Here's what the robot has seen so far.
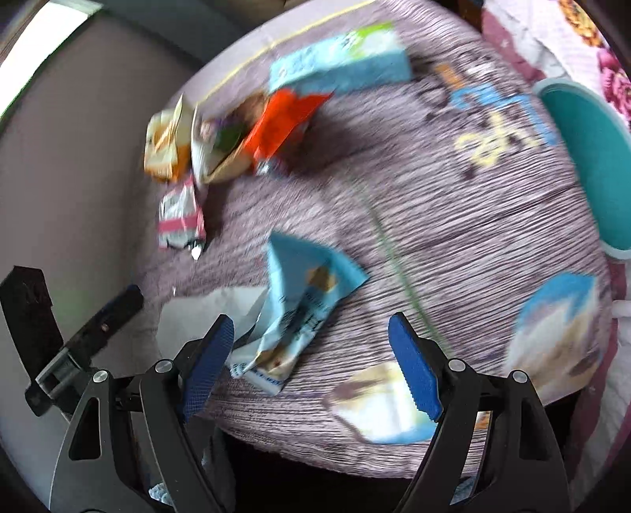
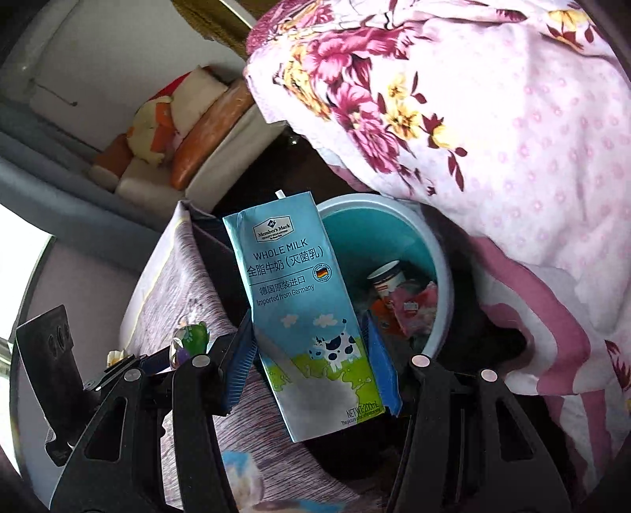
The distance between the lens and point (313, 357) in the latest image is 4.1 inches.
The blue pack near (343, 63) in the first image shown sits 5.9 inches from the camera.
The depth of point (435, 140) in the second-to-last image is 5.8 inches.
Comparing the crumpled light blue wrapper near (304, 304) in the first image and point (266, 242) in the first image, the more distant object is point (266, 242) in the first image.
